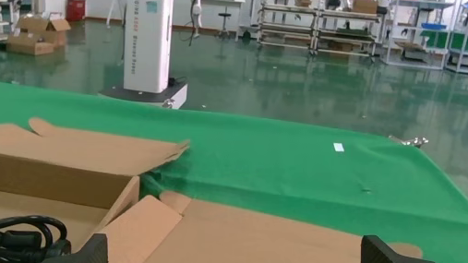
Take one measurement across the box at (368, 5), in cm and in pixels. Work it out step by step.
Actual size ≈ 38.0 cm
Edges: (352, 4), (377, 7)
Size in pixels = √((377 − 352)² + (7 − 4)²) = 25 px
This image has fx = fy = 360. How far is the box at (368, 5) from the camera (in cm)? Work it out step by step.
Distance from the camera = focal length × actual size ÷ size in pixels = 360 × 38.0 ÷ 25 = 547.2 cm
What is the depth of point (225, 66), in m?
4.726
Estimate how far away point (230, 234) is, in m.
0.421
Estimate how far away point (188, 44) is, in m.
5.808
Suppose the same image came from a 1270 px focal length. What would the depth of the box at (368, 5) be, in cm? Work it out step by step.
Distance from the camera = focal length × actual size ÷ size in pixels = 1270 × 38.0 ÷ 25 = 1930.4 cm
